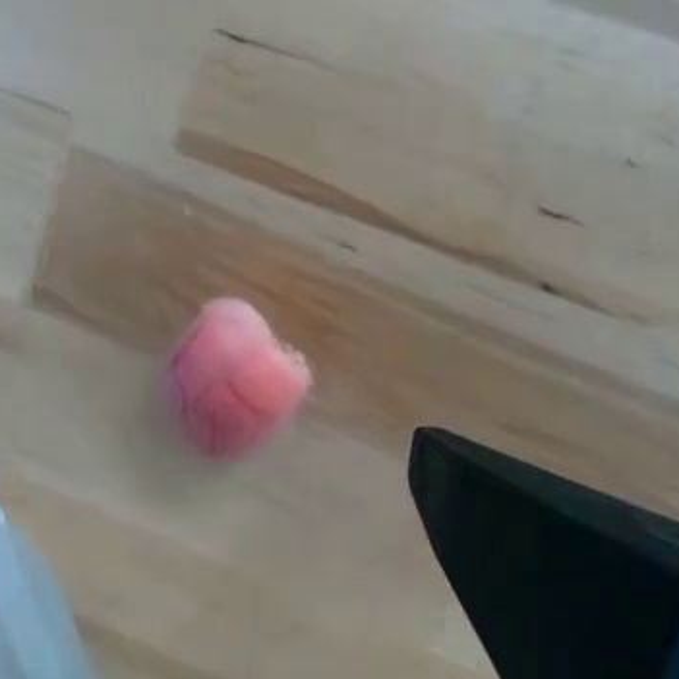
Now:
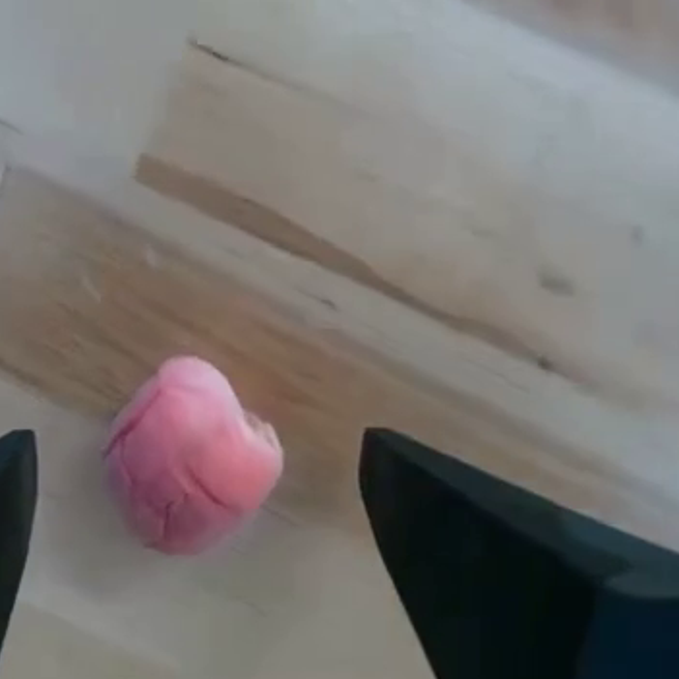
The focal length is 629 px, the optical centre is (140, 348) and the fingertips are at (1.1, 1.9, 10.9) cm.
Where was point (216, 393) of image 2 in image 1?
[250, 326]
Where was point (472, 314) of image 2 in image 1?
[478, 248]
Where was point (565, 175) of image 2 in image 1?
[557, 117]
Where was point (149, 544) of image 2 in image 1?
[199, 452]
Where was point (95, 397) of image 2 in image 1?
[153, 334]
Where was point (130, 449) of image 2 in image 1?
[181, 375]
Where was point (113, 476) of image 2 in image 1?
[169, 397]
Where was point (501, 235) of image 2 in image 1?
[502, 176]
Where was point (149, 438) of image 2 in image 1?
[196, 365]
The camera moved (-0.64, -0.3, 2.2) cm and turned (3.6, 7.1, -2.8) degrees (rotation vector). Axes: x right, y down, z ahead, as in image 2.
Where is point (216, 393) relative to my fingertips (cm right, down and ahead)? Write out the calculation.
Match in image 1: (250, 326)
Lens distortion: small
Corrected for the turn = (250, 326) rotated by (-3.6, -7.1, 2.8) degrees = (171, 369)
Parallax in x = 171 - 216 = -45 px
Pixels from centre = 171 - 140 = 31 px
Depth = (focal length × move right - pixels from centre × move ahead) / parallax = (629 × (-0.64) - 31 × 2.2) / (-45) = (-402.56 - 68.2) / (-45) = -470.76 / (-45) = 10.5 cm
Right of the camera = (x - centre x) × depth / focal length = (216 - 140) × 10.5 / 629 = 1.3 cm
Down from the camera = (y - centre y) × depth / focal length = (393 - 348) × 10.5 / 629 = 0.8 cm
Offset = (right, down, depth) - fingertips = (1.3, 0.8, 10.5) - (1.1, 1.9, 10.9) = (0.2, -1.1, -0.4) cm
Between the fingers? maybe
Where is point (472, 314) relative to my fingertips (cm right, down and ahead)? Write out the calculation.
Match in image 1: (478, 248)
Lens distortion: small
Corrected for the turn = (478, 248) rotated by (-3.6, -7.1, 2.8) degrees = (385, 306)
Parallax in x = 385 - 472 = -87 px
Pixels from centre = 385 - 140 = 245 px
Depth = (focal length × move right - pixels from centre × move ahead) / parallax = (629 × (-0.64) - 245 × 2.2) / (-87) = (-402.56 - 539) / (-87) = -941.56 / (-87) = 10.8 cm
Right of the camera = (x - centre x) × depth / focal length = (472 - 140) × 10.8 / 629 = 5.7 cm
Down from the camera = (y - centre y) × depth / focal length = (314 - 348) × 10.8 / 629 = -0.6 cm
Offset = (right, down, depth) - fingertips = (5.7, -0.6, 10.8) - (1.1, 1.9, 10.9) = (4.6, -2.5, -0.1) cm
Between the fingers? no
